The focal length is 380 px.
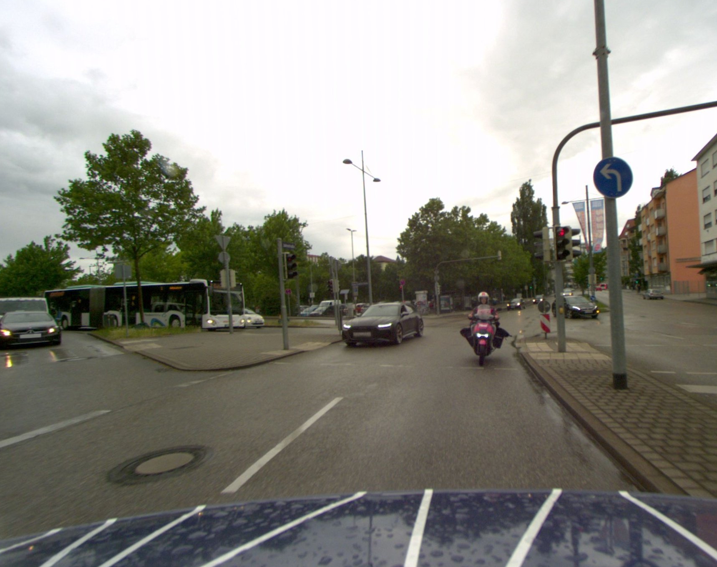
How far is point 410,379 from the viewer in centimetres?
768

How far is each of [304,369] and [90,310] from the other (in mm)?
24353

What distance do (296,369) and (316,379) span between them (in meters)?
1.68

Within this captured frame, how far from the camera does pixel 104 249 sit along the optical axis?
19.6 m

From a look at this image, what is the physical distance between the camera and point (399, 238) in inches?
1696

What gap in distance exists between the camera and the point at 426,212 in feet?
146

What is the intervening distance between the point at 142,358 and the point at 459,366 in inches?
375

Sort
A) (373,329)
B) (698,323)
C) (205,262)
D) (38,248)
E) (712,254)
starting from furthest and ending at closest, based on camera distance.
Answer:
(38,248)
(712,254)
(205,262)
(698,323)
(373,329)

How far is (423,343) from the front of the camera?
536 inches

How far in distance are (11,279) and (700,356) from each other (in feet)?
233

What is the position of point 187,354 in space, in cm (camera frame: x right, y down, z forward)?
(-509, 225, 1309)

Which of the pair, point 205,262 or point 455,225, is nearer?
point 205,262

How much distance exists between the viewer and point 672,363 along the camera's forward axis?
7287mm

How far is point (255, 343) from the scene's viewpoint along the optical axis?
15.3 m

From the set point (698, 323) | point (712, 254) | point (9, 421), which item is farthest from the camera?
point (712, 254)

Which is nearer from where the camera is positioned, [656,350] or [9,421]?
[9,421]

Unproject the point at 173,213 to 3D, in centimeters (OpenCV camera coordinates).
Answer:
(-850, -331, 2063)

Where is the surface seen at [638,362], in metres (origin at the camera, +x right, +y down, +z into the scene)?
(6.55, 1.83, 7.68)

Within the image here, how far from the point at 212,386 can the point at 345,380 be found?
8.87 feet

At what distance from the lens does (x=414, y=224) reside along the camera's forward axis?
43225 millimetres

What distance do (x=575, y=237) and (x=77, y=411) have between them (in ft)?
33.8

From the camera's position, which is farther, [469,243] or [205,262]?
[469,243]

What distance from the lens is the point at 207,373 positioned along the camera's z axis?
961 centimetres
